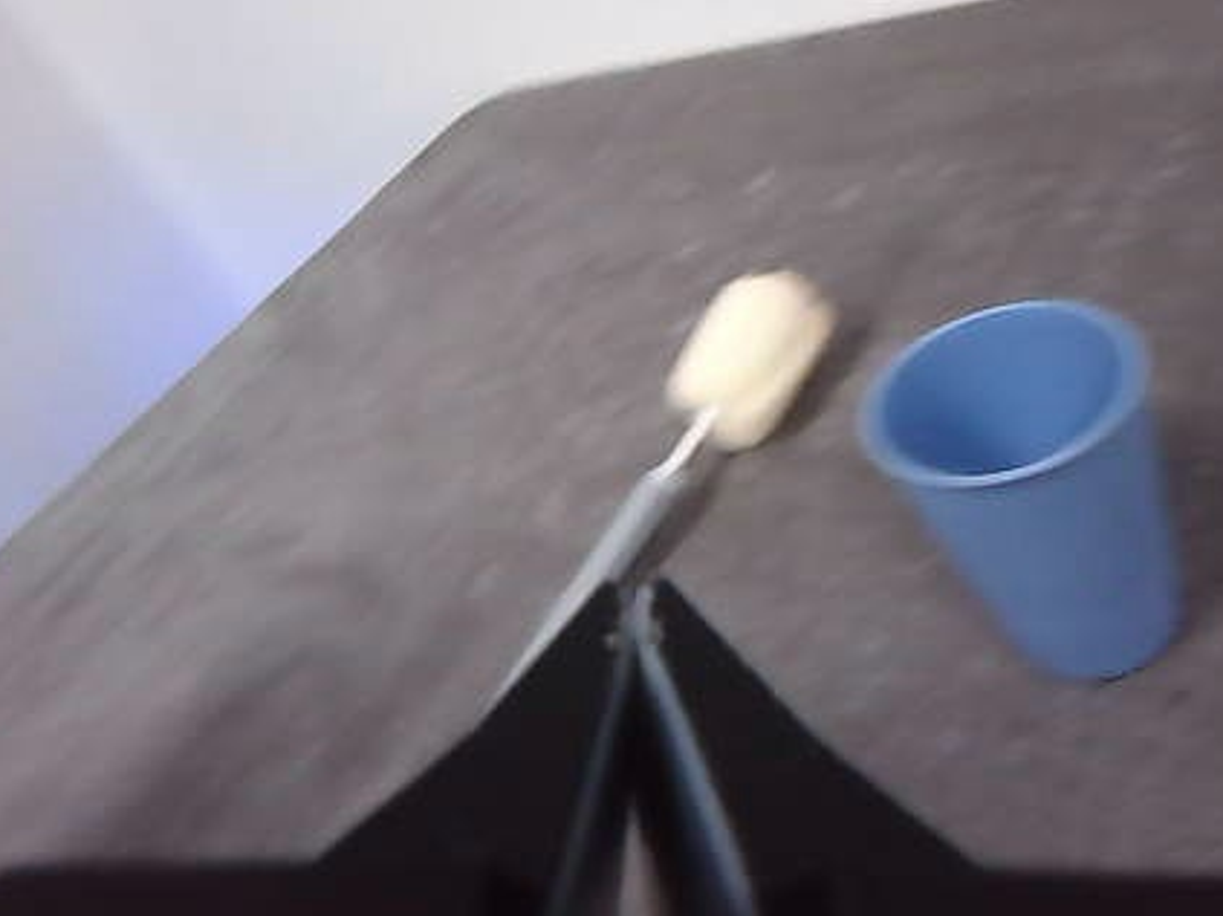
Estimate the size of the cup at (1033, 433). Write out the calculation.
Physical span ~ 12.0 cm
Opposite edges: (950, 325), (1179, 623)
Span in pixels = sqrt((1179 - 950)**2 + (623 - 325)**2) = 376 px
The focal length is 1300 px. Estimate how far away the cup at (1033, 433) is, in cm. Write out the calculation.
Distance = focal length * physical span / span in pixels = 1300 * 12.0 / 376 = 41.5 cm
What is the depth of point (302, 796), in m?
0.556
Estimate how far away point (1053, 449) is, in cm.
43.8
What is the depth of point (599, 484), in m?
0.632
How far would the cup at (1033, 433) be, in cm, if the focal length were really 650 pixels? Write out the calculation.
Distance = focal length * physical span / span in pixels = 650 * 12.0 / 376 = 20.7 cm
